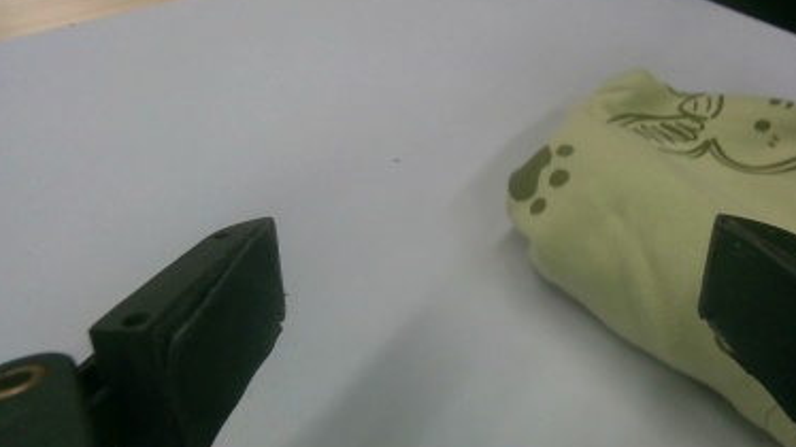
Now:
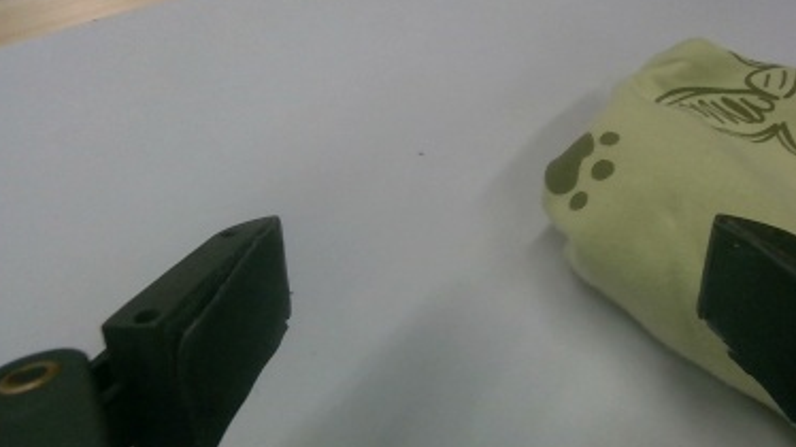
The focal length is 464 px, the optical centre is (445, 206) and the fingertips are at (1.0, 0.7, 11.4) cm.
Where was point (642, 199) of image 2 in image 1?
[593, 204]
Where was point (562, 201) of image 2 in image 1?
[524, 206]
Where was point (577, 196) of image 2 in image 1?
[537, 202]
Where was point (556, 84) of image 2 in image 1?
[519, 101]
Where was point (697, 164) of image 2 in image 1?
[641, 174]
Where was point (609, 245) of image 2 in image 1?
[566, 246]
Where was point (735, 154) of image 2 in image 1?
[674, 165]
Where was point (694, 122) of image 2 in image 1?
[639, 139]
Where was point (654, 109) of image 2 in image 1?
[604, 127]
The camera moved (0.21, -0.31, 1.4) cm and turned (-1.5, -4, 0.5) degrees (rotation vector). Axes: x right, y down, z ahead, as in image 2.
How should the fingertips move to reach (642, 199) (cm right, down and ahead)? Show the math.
In image 1: (593, 204)
Lens distortion: small
With the camera's turn undone = (593, 204) rotated by (1.5, 4, -0.5) degrees = (630, 190)
Shift in x = 630 - 642 = -12 px
Pixels from centre = 630 - 445 = 185 px
Depth = (focal length * move right - pixels from centre * move ahead) / shift = (464 * 0.21 - 185 * 1.4) / (-12) = (97.44 - 259) / (-12) = -161.56 / (-12) = 13.5 cm
Right of the camera = (x - centre x) * depth / focal length = (642 - 445) * 13.5 / 464 = 5.7 cm
Down from the camera = (y - centre y) * depth / focal length = (199 - 206) * 13.5 / 464 = -0.2 cm
Offset = (right, down, depth) - fingertips = (5.7, -0.2, 13.5) - (1.0, 0.7, 11.4) = (4.7, -0.9, 2.1) cm
Is that point where the fingertips would close? no
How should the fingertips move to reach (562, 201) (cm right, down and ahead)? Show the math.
In image 1: (524, 206)
Lens distortion: small
With the camera's turn undone = (524, 206) rotated by (1.5, 4, -0.5) degrees = (558, 193)
Shift in y = 193 - 201 = -8 px, too small to triangulate
Estimated depth ≈ 14.7 cm
Right of the camera = (x - centre x) * depth / focal length = (562 - 445) * 14.7 / 464 = 3.7 cm
Down from the camera = (y - centre y) * depth / focal length = (201 - 206) * 14.7 / 464 = -0.2 cm
Offset = (right, down, depth) - fingertips = (3.7, -0.2, 14.7) - (1.0, 0.7, 11.4) = (2.7, -0.9, 3.3) cm
Is that point where the fingertips would close? no
